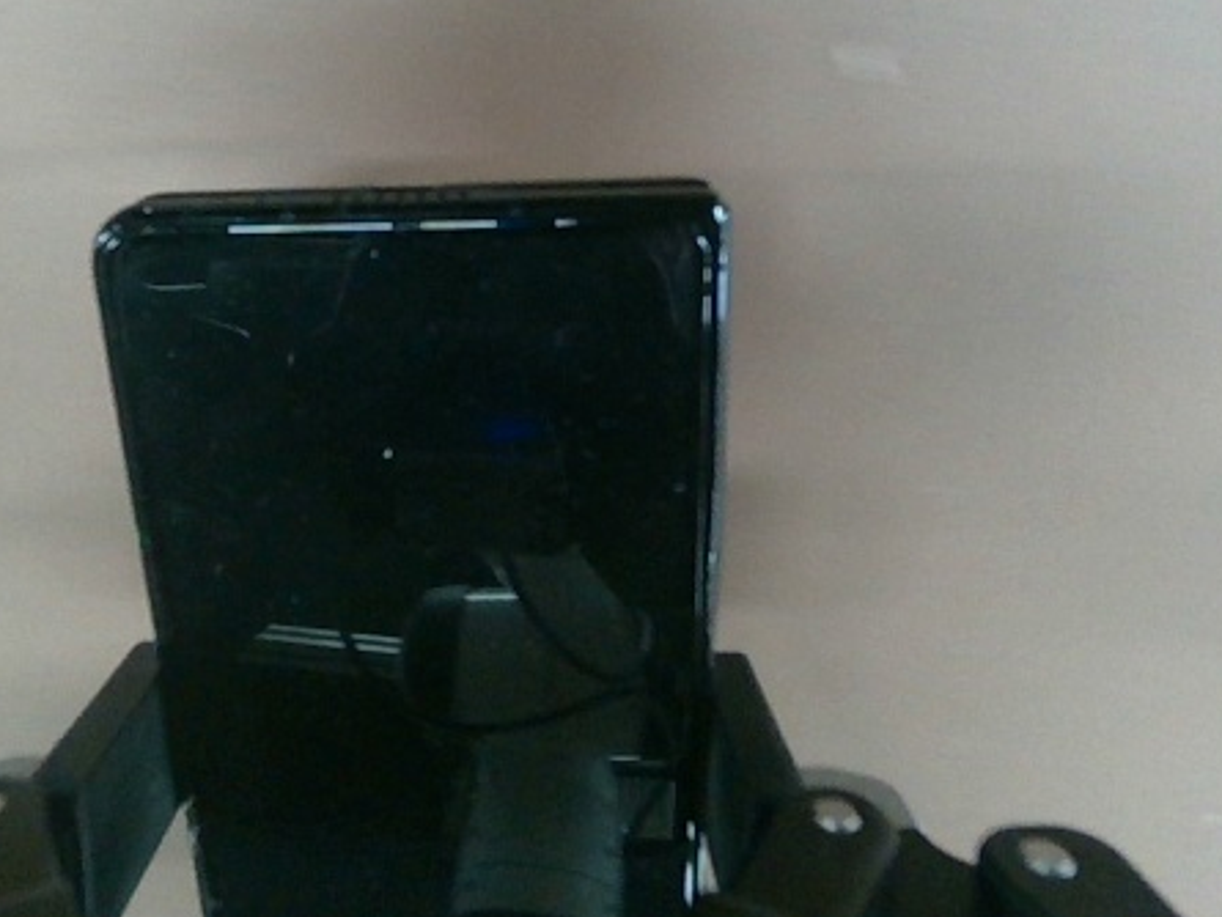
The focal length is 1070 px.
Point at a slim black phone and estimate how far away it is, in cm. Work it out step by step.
Position in the image: (418, 415)
Endpoints: (147, 573), (713, 567)
Size in the image = sqrt((713 - 147)^2 + (573 - 567)^2) = 566 px
Real size ≈ 6.9 cm
Depth = focal length * real size / size in the image = 1070 * 6.9 / 566 = 13.0 cm
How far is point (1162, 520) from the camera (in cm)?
19.8
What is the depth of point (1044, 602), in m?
0.204
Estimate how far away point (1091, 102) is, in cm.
17.3
